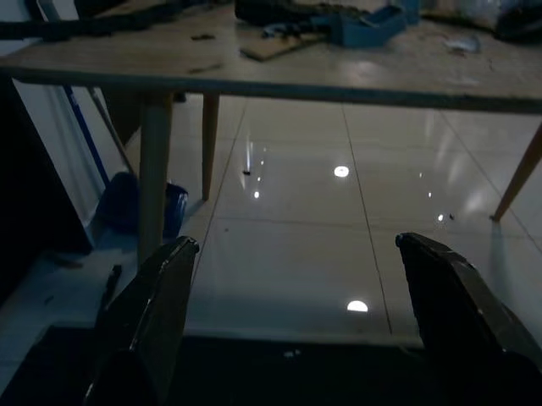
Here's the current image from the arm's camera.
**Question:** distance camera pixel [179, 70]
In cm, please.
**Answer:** Around 44.1 centimeters

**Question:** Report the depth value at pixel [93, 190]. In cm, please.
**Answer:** Around 117.9 centimeters

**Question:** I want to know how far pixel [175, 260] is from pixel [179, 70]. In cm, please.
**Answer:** Around 40.2 centimeters

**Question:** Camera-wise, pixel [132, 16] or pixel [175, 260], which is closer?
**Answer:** Pixel [175, 260]

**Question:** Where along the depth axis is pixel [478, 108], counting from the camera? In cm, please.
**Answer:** Around 39.2 centimeters

